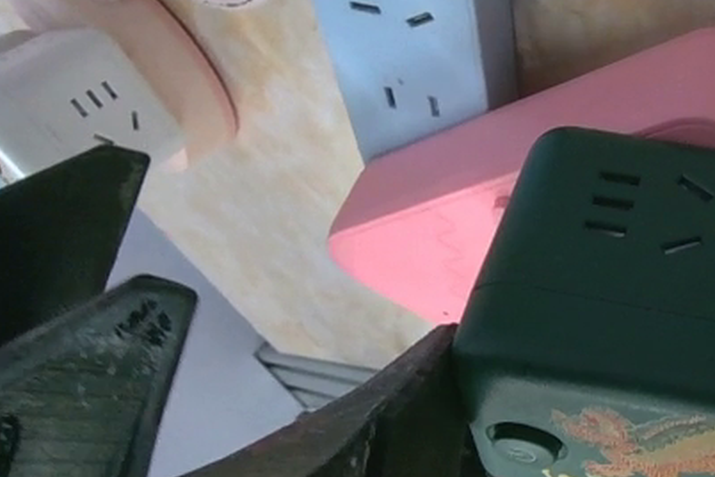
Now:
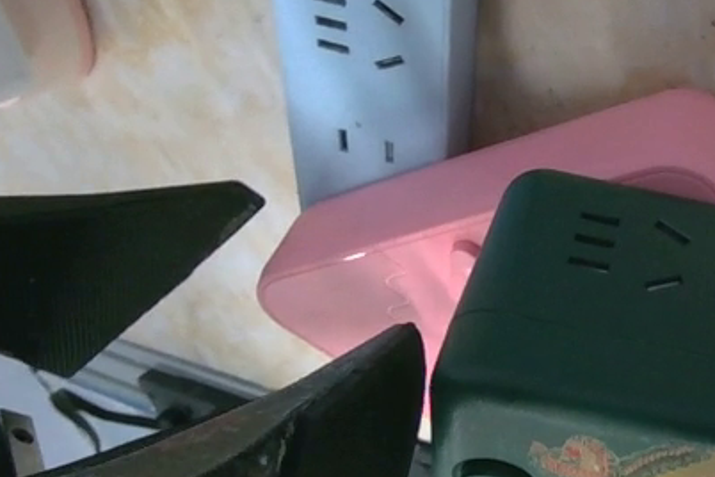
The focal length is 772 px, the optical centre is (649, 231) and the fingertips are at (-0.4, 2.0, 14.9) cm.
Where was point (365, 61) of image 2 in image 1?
[397, 20]
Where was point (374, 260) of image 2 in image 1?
[427, 218]
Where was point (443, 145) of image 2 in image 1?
[484, 97]
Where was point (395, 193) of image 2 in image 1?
[444, 147]
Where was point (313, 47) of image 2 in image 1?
[347, 10]
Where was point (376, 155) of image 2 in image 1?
[422, 110]
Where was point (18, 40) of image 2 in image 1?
[163, 105]
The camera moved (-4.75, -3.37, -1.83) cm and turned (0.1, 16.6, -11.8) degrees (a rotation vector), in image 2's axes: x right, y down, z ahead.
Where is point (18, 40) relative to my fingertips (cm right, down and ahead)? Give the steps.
Match in image 1: (163, 105)
Lens distortion: small
With the camera's turn undone = (163, 105) rotated by (-0.1, -16.6, 11.8) degrees = (-178, -78)
Disparity in x = -178 - 18 = -196 px
Pixels from centre = -178 - 649 = -827 px
Depth = (focal length × move right - pixels from centre × move ahead) / disparity = (772 × (-4.75) - (-827) × (-1.83)) / (-196) = (-3667 - 1513.41) / (-196) = -5180.41 / (-196) = 26.4 cm
Right of the camera ≈ -21.9 cm
Down from the camera ≈ -6.6 cm
Offset = (right, down, depth) - fingertips = (-21.9, -6.6, 26.4) - (-0.4, 2.0, 14.9) = (-21.5, -8.6, 11.5) cm
If I closed now, would that point be between the fingertips? no
